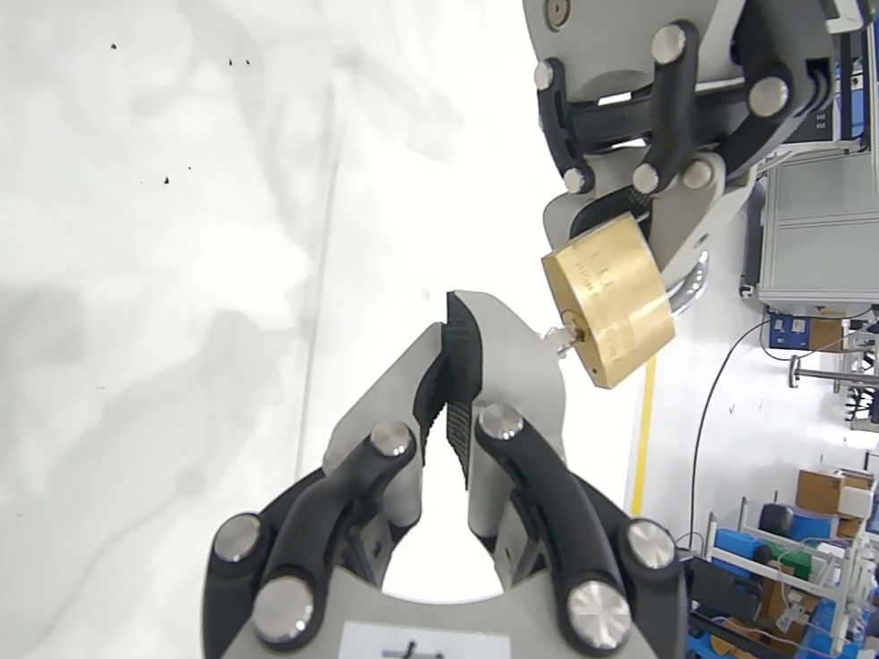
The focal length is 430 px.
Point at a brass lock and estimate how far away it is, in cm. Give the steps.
Pixel: (606, 284)
Opposite edges: (583, 234), (642, 365)
Size in pixels = √((642 - 583)² + (365 - 234)²) = 144 px
Actual size ≈ 4.6 cm
Depth = focal length × actual size / size in pixels = 430 × 4.6 / 144 = 13.7 cm
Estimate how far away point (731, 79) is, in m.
0.108
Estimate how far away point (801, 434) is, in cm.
361.7
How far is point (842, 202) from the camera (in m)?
2.225
